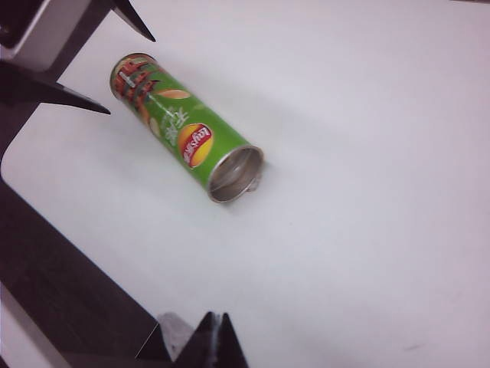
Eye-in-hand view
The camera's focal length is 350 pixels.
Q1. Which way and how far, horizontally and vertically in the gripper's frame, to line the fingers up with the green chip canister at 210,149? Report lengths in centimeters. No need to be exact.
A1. left by 3cm, then down by 6cm

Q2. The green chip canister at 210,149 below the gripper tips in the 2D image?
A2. no

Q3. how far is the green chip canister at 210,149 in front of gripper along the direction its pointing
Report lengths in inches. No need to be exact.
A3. 9in

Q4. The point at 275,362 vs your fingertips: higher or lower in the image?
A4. lower

